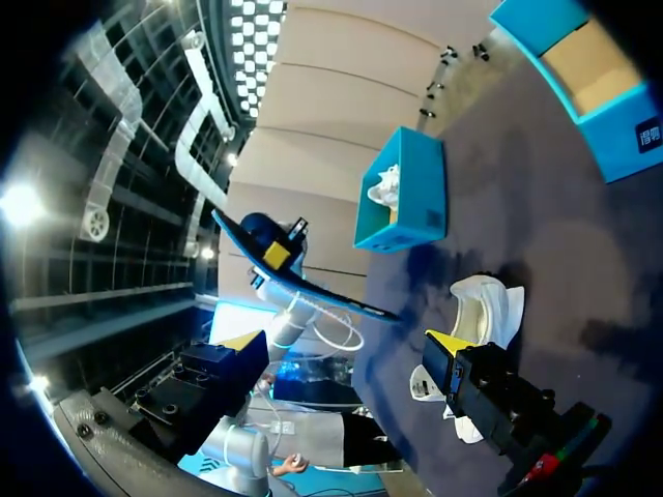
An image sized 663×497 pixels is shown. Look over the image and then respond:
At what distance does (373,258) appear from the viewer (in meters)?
1.01

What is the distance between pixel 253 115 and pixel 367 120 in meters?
4.33

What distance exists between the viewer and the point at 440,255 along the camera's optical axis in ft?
1.69

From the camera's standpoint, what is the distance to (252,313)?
6.006 ft

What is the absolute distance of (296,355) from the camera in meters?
2.15

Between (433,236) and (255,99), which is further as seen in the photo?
(255,99)

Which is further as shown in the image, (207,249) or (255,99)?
(207,249)

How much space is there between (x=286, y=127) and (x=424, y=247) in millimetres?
2129

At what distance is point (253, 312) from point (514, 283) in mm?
1982

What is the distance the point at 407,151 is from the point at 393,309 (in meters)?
0.50

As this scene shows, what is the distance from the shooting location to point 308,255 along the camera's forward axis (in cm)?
198.9

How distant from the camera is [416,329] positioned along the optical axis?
555mm

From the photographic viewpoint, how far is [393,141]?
1.925 ft

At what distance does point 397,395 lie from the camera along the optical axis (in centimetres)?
55.6

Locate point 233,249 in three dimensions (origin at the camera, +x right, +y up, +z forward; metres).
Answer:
(-1.060, 0.055, 1.869)

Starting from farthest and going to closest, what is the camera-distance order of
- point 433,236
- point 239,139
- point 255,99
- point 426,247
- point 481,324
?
point 239,139 → point 255,99 → point 426,247 → point 433,236 → point 481,324

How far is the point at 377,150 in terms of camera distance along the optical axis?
2.26m

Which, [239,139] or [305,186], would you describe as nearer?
[305,186]

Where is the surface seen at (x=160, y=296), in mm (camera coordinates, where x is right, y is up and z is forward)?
(-4714, -1060, 3965)

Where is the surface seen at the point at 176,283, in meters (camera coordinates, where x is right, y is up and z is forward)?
(-4.664, -0.781, 4.653)

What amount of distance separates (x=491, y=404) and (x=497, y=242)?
381mm

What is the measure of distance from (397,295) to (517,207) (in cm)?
49.4

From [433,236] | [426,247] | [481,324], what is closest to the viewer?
[481,324]
